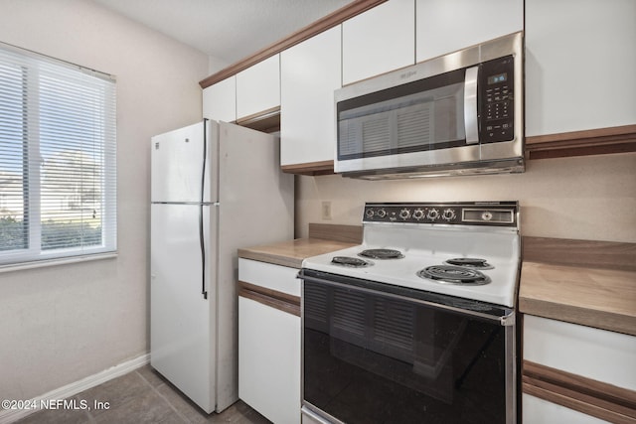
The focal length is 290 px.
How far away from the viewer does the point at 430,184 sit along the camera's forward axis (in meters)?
1.66

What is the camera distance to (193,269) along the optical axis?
1.70 meters

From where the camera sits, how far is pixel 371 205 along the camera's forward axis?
1799 millimetres

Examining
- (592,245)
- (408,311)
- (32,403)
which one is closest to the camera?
(408,311)

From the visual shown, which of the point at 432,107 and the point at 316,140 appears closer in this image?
the point at 432,107

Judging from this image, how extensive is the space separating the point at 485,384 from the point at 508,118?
936 millimetres

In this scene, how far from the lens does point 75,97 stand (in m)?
1.83

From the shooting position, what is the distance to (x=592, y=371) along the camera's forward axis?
767mm

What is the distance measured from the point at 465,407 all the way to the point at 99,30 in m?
2.88

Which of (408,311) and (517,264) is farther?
(517,264)

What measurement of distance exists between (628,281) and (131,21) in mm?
3137

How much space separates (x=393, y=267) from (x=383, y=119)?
722mm

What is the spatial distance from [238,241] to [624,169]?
6.24 ft

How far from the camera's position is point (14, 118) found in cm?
162

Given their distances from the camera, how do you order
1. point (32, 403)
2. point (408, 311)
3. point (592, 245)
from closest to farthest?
1. point (408, 311)
2. point (592, 245)
3. point (32, 403)

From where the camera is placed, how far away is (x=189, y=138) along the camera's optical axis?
5.68 ft

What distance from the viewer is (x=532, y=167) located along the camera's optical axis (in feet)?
4.54

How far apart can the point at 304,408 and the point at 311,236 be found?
1.10 m

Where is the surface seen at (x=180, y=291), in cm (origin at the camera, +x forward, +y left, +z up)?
(181, 87, -50)

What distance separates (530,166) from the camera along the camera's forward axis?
139 centimetres

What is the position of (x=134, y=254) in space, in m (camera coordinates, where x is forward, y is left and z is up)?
(2.13, 1.36, -0.32)

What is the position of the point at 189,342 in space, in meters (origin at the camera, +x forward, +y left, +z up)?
(1.75, 0.78, -0.79)

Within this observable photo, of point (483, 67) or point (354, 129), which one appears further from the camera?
point (354, 129)
